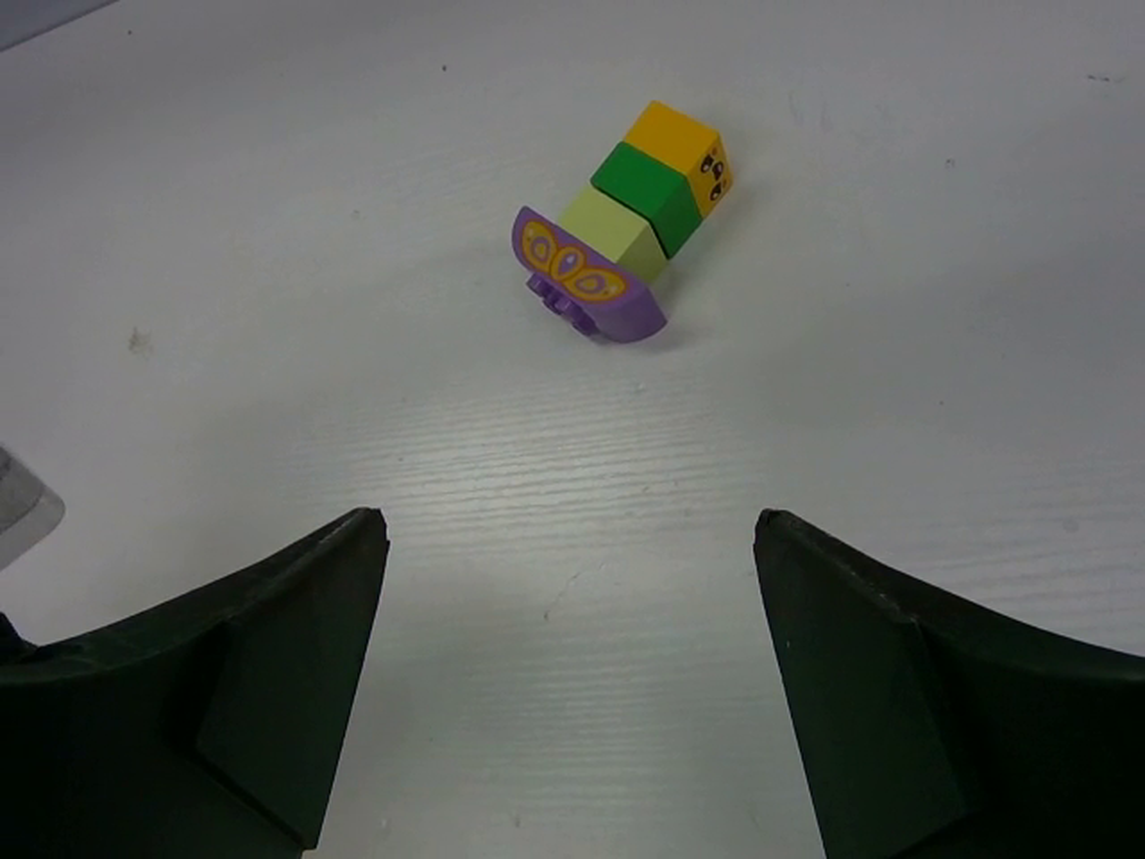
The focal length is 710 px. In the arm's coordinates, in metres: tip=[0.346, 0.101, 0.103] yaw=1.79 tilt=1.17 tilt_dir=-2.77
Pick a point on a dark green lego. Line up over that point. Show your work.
Dark green lego: at (641, 183)
Going straight down, the gripper lands at: (672, 567)
Error right in the picture ~ 0.002 m
Error up in the picture ~ 0.132 m
Picture right, in the arm's axes = (cos(yaw), sin(yaw)) = (cos(1.79), sin(1.79)) = (-0.217, 0.976)
Picture up, in the arm's axes = (-sin(yaw), cos(yaw)) = (-0.976, -0.217)
Move = error right * picture right + error up * picture up = 0.002 * (-0.217, 0.976) + 0.132 * (-0.976, -0.217) = (-0.129, -0.027) m
Target = tip + move = (0.346, 0.101) + (-0.129, -0.027) = (0.217, 0.074) m
Distance to move = sqrt((-0.129)**2 + (-0.027)**2) = 0.132 m
Lined up before moving (within 0.02 m)? 0.132 >= 0.02, so no
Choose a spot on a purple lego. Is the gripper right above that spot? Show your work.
Purple lego: at (605, 303)
Going straight down, the gripper lands at: (672, 567)
Error right in the picture ~ -0.012 m
Error up in the picture ~ 0.087 m
Picture right, in the arm's axes = (cos(yaw), sin(yaw)) = (cos(1.79), sin(1.79)) = (-0.217, 0.976)
Picture up, in the arm's axes = (-sin(yaw), cos(yaw)) = (-0.976, -0.217)
Move = error right * picture right + error up * picture up = -0.012 * (-0.217, 0.976) + 0.087 * (-0.976, -0.217) = (-0.082, -0.031) m
Target = tip + move = (0.346, 0.101) + (-0.082, -0.031) = (0.264, 0.070) m
Distance to move = sqrt((-0.082)**2 + (-0.031)**2) = 0.088 m
Lined up (within 0.02 m)? 0.088 >= 0.02, so no
